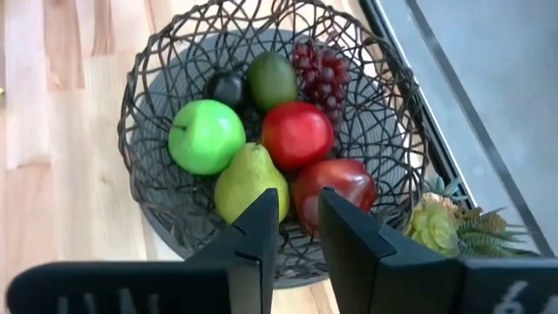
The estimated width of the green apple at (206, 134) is 3 inches.
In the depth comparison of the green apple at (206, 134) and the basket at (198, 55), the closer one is the green apple.
